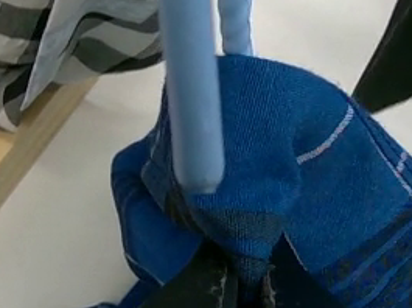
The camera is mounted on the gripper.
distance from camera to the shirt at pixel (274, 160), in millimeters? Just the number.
112
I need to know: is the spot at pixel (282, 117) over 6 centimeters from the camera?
yes
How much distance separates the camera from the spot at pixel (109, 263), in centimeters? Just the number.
47.2
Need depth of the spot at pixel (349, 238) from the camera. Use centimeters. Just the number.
14.3
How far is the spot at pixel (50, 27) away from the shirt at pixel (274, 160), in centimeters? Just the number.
18.2
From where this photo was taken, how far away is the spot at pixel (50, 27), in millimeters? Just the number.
266
